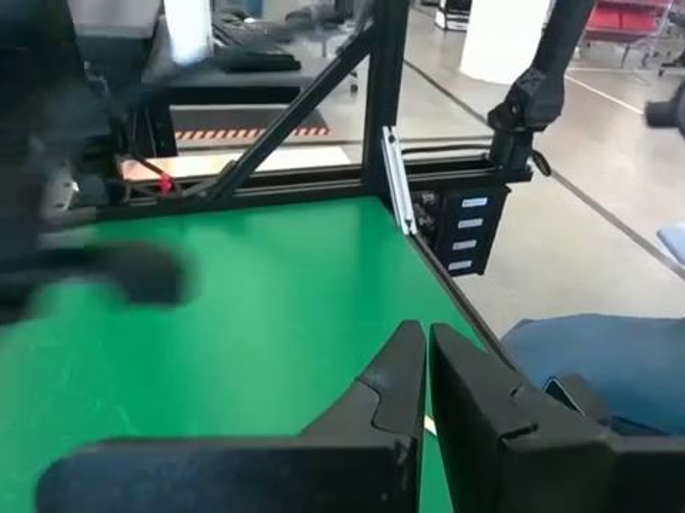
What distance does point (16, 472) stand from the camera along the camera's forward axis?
33.7 centimetres

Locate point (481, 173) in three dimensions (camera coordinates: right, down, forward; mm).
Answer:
(225, -134, 728)

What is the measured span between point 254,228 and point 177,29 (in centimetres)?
52.5

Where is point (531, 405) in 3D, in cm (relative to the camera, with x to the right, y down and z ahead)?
(2.7, 2.1, 6.4)

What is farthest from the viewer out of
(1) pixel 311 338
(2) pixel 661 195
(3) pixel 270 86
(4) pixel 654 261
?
(2) pixel 661 195

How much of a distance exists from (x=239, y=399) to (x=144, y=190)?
0.341 metres

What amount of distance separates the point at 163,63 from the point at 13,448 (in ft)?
2.546

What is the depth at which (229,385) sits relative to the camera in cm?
39.9

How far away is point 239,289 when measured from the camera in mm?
499

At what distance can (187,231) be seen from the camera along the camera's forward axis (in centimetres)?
58.0

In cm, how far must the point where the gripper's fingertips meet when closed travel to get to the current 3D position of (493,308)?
170.0

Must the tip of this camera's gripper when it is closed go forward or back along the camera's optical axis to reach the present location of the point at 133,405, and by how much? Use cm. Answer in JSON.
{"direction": "forward", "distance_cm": 27.4}

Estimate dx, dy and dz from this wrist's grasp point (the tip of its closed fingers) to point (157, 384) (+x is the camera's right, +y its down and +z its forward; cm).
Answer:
(-17.3, 8.7, 29.1)

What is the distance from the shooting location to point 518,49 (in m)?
3.686

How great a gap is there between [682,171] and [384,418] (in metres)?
3.608

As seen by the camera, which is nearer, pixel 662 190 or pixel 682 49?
pixel 662 190

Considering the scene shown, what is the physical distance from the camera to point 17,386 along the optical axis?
394 millimetres

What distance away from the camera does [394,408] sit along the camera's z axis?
0.212ft

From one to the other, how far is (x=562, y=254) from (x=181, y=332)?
76.75 inches

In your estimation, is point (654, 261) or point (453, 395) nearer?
point (453, 395)

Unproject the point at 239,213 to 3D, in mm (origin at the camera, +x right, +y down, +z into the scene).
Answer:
(-133, -56, 619)

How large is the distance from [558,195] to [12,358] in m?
2.561

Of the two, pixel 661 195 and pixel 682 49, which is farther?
pixel 682 49

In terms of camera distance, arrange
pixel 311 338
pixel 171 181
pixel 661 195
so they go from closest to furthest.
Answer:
pixel 311 338 → pixel 171 181 → pixel 661 195

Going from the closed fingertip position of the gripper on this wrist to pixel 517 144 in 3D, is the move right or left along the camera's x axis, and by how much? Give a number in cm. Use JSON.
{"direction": "right", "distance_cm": 25.9}

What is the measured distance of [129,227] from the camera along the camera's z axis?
0.581m

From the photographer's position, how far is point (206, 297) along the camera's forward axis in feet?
1.603
